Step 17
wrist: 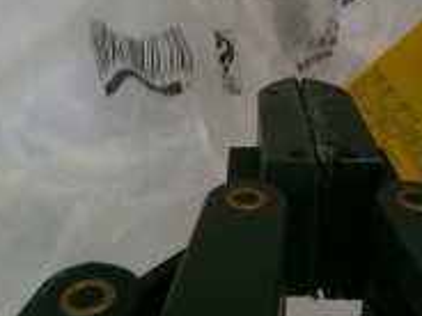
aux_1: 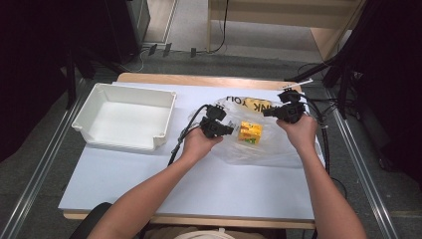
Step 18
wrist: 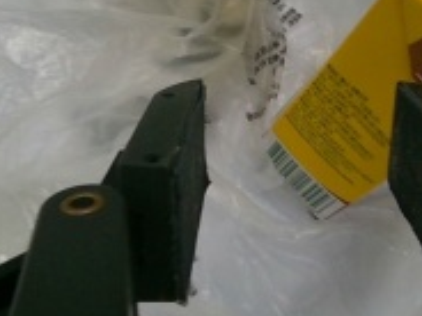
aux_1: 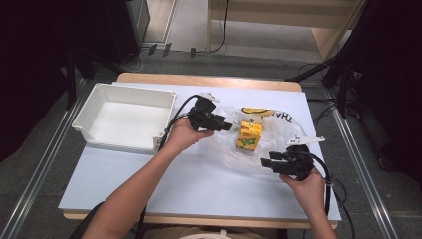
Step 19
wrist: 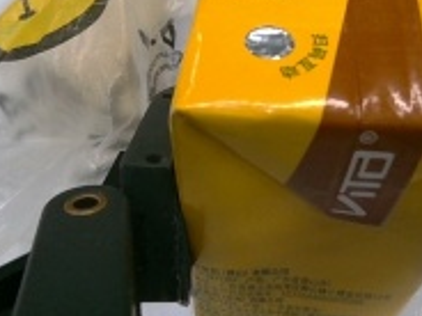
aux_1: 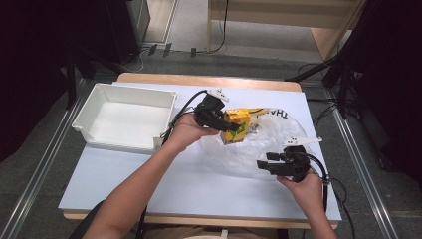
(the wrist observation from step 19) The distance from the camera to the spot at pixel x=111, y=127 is 0.186 m.
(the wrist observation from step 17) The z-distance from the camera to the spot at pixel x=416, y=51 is 0.096 m.
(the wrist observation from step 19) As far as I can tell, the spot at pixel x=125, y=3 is 0.178 m from the camera.
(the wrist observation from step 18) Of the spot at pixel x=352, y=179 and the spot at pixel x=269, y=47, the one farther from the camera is the spot at pixel x=269, y=47.
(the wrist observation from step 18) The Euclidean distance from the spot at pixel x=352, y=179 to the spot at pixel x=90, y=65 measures 0.111 m.
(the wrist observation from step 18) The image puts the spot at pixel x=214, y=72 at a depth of 0.207 m.
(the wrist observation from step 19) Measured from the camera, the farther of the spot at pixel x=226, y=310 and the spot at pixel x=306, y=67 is the spot at pixel x=226, y=310.
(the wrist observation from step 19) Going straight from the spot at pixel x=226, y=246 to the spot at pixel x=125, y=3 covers 0.122 m.
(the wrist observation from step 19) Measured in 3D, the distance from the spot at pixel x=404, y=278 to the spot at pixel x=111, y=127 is 0.126 m.
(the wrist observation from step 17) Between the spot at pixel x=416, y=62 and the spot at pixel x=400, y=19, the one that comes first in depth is the spot at pixel x=416, y=62.
